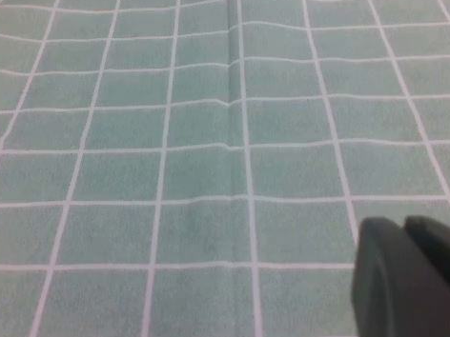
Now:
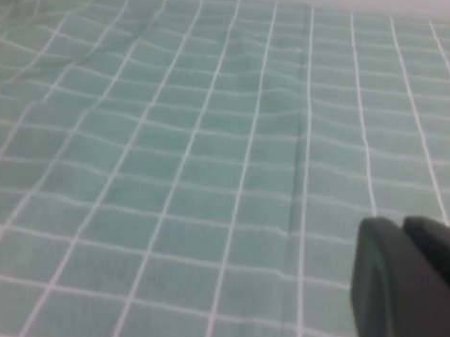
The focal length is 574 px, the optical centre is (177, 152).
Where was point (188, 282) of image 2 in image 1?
[128, 171]
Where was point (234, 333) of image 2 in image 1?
[183, 213]
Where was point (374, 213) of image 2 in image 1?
[317, 62]
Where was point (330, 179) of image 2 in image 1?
[267, 35]
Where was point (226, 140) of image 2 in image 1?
[151, 15]
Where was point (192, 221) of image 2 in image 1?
[124, 107]
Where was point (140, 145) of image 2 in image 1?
[57, 37]
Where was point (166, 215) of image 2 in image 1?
[95, 106]
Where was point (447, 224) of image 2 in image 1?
[394, 58]
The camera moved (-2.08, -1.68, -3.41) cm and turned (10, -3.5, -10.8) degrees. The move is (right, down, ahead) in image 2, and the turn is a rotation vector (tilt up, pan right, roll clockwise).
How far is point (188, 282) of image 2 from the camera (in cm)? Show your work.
Match in image 1: (128, 171)
Lens distortion: small
Without the rotation = (128, 171) rotated by (-10, 3.5, 10.8) degrees = (150, 266)
Disparity in x = 150 − 188 = -38 px
Pixels from centre = 150 − 177 = -27 px
Depth = (focal length × move right − pixels from centre × move ahead) / disparity = (574 × (-2.08) − (-27) × (-3.41)) / (-38) = (-1193.92 − 92.07) / (-38) = -1285.99 / (-38) = 33.8 cm
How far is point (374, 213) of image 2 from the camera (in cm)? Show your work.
Match in image 1: (317, 62)
Lens distortion: small
Without the rotation = (317, 62) rotated by (-10, 3.5, 10.8) degrees = (359, 193)
Disparity in y = 193 − 213 = -20 px
Pixels from centre = 193 − 152 = 41 px
Depth = (focal length × move down − pixels from centre × move ahead) / disparity = (574 × (-1.68) − 41 × (-3.41)) / (-20) = (-964.32 − (-139.81)) / (-20) = -824.51 / (-20) = 41.2 cm
